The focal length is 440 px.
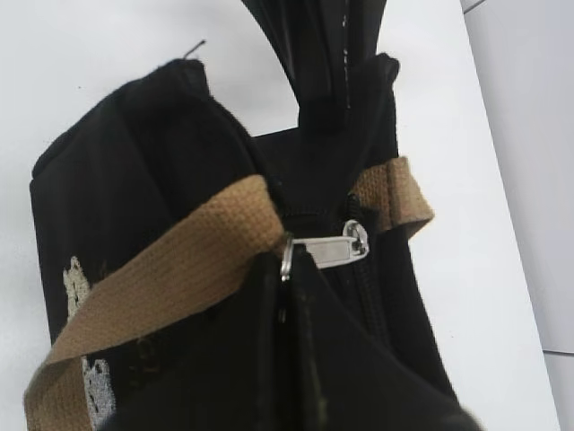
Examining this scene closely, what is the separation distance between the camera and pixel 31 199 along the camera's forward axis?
251 millimetres

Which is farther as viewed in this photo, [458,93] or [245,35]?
[458,93]

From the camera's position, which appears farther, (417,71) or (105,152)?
(417,71)

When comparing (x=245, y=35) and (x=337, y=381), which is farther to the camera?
(x=245, y=35)

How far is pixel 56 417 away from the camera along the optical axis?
203mm

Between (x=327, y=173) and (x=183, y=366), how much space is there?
0.356 ft

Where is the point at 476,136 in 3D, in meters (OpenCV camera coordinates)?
(0.196, -0.066, 0.462)

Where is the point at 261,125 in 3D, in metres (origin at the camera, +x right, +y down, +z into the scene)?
(-0.021, -0.057, 0.340)

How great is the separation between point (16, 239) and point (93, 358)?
100 mm

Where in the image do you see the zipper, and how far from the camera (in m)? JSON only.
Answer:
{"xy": [331, 249], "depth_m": 0.131}

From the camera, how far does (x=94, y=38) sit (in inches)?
11.62

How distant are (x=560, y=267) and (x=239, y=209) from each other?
432 millimetres

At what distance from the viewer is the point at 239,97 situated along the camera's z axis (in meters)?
0.336

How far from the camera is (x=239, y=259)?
0.117m

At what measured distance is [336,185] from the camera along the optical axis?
0.514 ft

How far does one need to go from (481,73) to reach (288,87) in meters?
0.261

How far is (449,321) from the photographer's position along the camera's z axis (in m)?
0.394

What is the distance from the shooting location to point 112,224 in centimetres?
16.0
